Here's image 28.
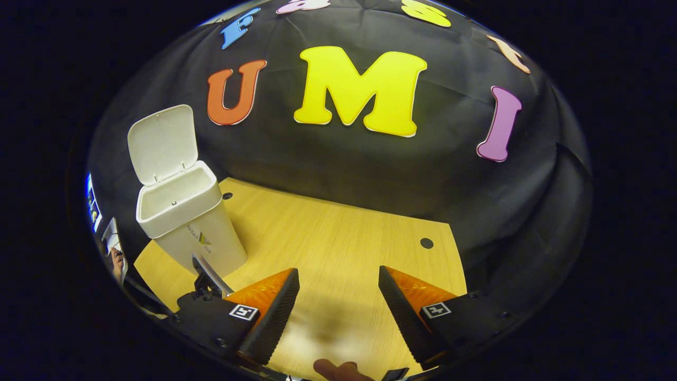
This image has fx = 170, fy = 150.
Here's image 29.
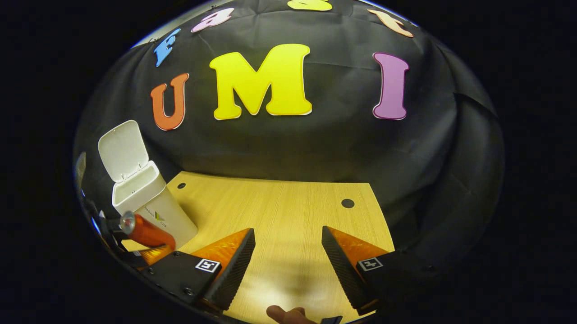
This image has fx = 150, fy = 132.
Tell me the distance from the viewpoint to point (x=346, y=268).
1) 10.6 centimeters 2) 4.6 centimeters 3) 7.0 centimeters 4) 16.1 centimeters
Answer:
3
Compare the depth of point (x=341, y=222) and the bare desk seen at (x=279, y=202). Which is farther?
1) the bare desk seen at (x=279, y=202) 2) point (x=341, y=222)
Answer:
1
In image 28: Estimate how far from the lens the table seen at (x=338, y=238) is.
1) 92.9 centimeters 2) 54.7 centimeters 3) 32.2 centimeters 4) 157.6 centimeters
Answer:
2
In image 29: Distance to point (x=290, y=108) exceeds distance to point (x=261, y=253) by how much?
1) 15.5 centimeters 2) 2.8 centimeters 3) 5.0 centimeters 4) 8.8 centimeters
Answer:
4
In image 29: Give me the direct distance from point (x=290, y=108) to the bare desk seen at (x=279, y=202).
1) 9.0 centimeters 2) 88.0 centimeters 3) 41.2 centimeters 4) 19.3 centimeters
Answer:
3
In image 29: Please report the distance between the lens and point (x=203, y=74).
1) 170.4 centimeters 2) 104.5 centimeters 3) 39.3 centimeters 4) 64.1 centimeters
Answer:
3
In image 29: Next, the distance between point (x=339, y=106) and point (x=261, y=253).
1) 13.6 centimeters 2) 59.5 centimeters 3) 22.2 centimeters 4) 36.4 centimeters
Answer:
2
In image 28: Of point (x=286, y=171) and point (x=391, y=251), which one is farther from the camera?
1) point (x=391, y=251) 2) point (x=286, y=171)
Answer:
2
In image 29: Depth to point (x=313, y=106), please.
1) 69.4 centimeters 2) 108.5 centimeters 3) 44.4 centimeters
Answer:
3
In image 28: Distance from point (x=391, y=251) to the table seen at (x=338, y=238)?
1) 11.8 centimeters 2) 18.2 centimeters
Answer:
2
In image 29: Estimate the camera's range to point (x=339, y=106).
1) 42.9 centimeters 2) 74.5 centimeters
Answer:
1
